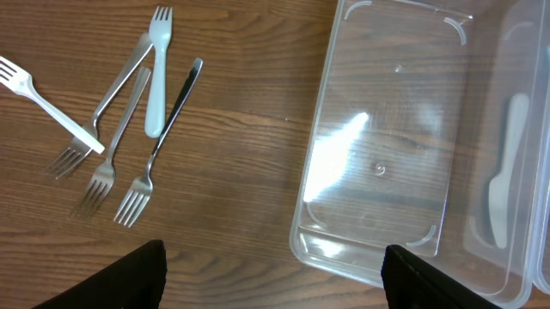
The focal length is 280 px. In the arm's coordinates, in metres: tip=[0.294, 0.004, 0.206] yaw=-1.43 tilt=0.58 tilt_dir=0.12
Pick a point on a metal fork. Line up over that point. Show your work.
Metal fork: at (140, 191)
Going straight down, the gripper lands at: (271, 209)
Error right in the image ≈ -0.145 m
Error up in the image ≈ 0.018 m
Image right, in the arm's axes = (cos(yaw), sin(yaw)) = (cos(-1.43), sin(-1.43)) = (0.140, -0.990)
Image up, in the arm's axes = (-sin(yaw), cos(yaw)) = (0.990, 0.140)
Move = error right × image right + error up × image up = -0.145 × (0.140, -0.990) + 0.018 × (0.990, 0.140) = (-0.002, 0.146) m
Target = tip + move = (0.294, 0.004) + (-0.002, 0.146) = (0.292, 0.150) m
Length of the move = √((-0.002)² + 0.146²) = 0.146 m
Lined up before moving (within 0.02 m)? 0.146 ≥ 0.02, so no
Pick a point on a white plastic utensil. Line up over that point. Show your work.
White plastic utensil: at (15, 78)
Going straight down, the gripper lands at: (271, 209)
Error right in the image ≈ -0.293 m
Error up in the image ≈ 0.144 m
Image right, in the arm's axes = (cos(yaw), sin(yaw)) = (cos(-1.43), sin(-1.43)) = (0.140, -0.990)
Image up, in the arm's axes = (-sin(yaw), cos(yaw)) = (0.990, 0.140)
Move = error right × image right + error up × image up = -0.293 × (0.140, -0.990) + 0.144 × (0.990, 0.140) = (0.102, 0.310) m
Target = tip + move = (0.294, 0.004) + (0.102, 0.310) = (0.396, 0.314) m
Length of the move = √(0.102² + 0.310²) = 0.326 m
Lined up before moving (within 0.02 m)? 0.326 ≥ 0.02, so no
